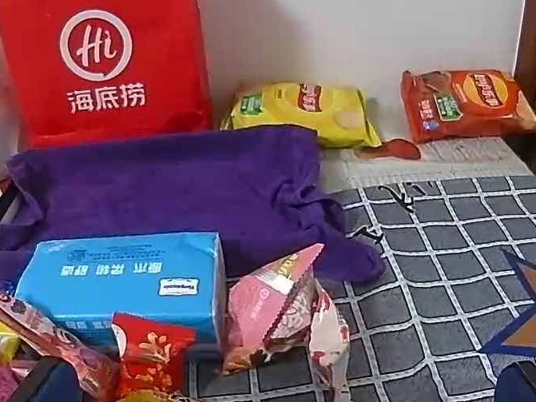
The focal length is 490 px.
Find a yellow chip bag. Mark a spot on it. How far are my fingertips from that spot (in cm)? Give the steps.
Where the fingertips would meet: at (291, 356), depth: about 12.9 cm
Yellow chip bag: at (333, 111), depth: about 59.3 cm
Ahead = object depth - fingertip depth = 59.3 - 12.9 = 46.4 cm
Right of the fingertips: about 5.6 cm
Down from the fingertips: about -17.1 cm
Straight-line distance = sqrt(ahead^2 + right^2 + down^2) = sqrt(46.4^2 + 5.6^2 + (-17.1)^2) = 49.8 cm
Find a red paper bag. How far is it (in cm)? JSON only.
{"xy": [98, 17], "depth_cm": 46.9}
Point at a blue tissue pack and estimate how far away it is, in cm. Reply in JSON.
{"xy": [164, 277], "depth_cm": 33.1}
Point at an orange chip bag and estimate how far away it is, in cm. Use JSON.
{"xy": [444, 104], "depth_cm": 60.5}
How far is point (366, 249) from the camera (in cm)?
41.7
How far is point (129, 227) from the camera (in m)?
0.47
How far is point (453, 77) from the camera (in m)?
0.64
